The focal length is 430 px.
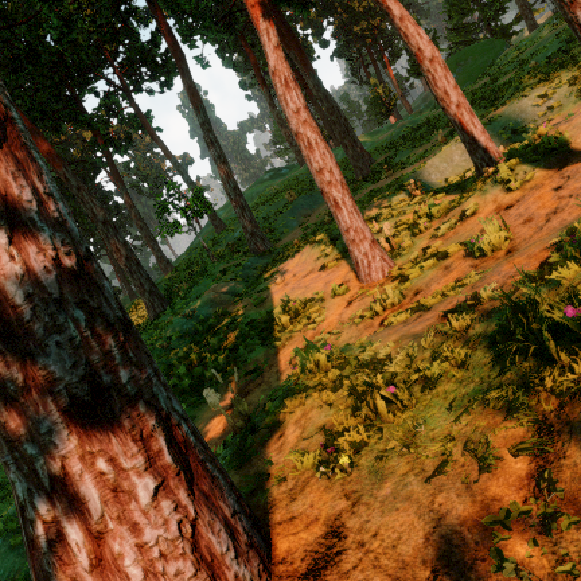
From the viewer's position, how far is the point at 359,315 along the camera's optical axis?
8282 millimetres

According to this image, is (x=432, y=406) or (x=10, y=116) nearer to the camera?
(x=10, y=116)

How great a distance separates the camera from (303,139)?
949 cm

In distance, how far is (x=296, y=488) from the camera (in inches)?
142

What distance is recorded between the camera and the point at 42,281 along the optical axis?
8.15 feet

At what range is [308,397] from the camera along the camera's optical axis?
16.2ft

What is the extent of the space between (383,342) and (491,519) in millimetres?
2689

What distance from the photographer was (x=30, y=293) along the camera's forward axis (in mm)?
2431

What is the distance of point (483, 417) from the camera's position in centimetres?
324

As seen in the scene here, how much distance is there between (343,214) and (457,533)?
7.79 meters

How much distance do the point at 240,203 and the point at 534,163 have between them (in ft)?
44.9

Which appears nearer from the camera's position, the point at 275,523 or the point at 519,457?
the point at 519,457

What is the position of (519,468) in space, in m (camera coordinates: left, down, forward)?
(-1.31, 1.02, 2.71)

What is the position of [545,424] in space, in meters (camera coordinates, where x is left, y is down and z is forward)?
(-1.52, 0.80, 2.84)

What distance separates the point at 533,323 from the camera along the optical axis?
338 cm

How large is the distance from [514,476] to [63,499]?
2.60 meters

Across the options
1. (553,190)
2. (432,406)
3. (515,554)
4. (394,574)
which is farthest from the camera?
(553,190)

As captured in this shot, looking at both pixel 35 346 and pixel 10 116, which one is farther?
pixel 10 116

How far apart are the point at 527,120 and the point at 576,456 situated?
63.6 feet

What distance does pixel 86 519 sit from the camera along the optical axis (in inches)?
94.1

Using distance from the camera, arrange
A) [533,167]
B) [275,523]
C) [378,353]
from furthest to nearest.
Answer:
[533,167] > [378,353] > [275,523]

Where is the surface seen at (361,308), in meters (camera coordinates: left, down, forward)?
(-1.36, 0.34, 8.82)

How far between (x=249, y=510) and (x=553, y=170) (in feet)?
31.0
